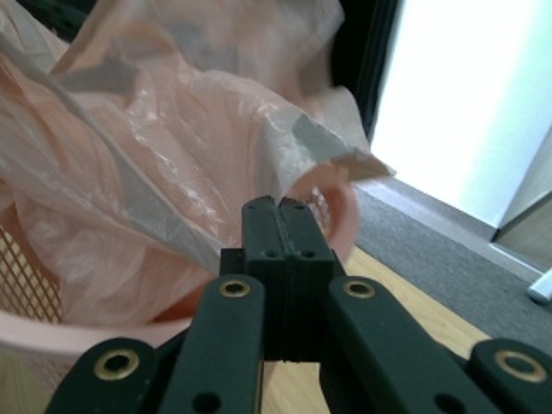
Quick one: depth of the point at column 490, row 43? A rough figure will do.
roughly 1.5 m

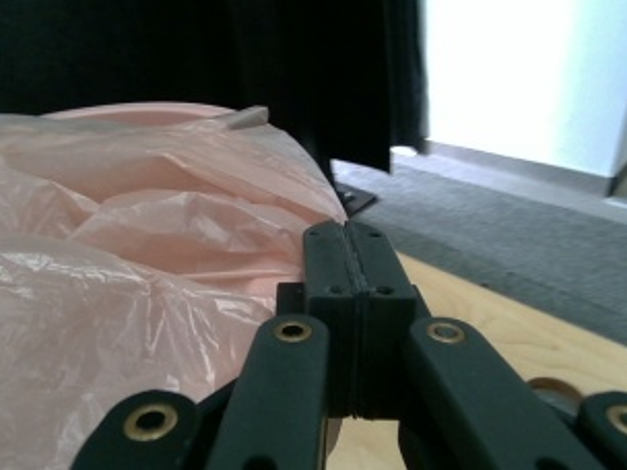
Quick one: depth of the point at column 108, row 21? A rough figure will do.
roughly 1.1 m

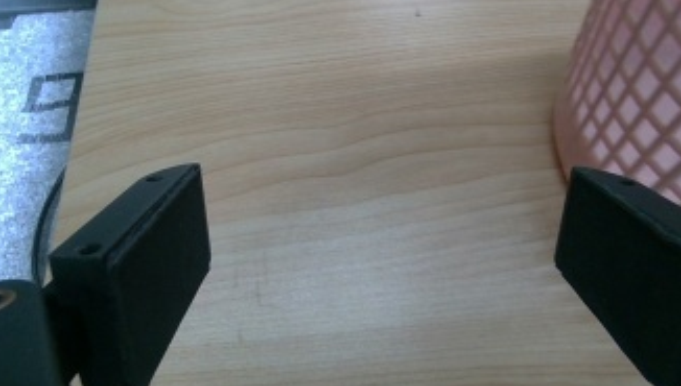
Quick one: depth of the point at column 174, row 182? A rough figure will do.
roughly 0.1 m

